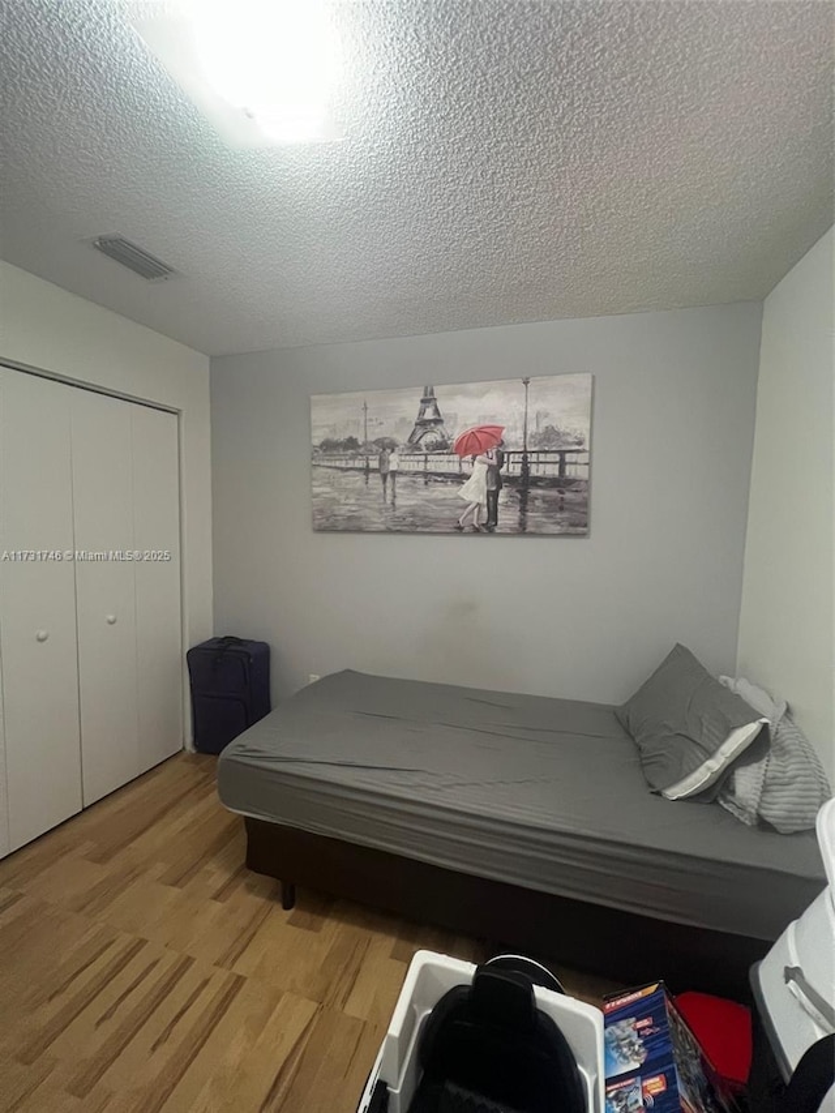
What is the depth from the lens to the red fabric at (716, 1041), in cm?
122.9
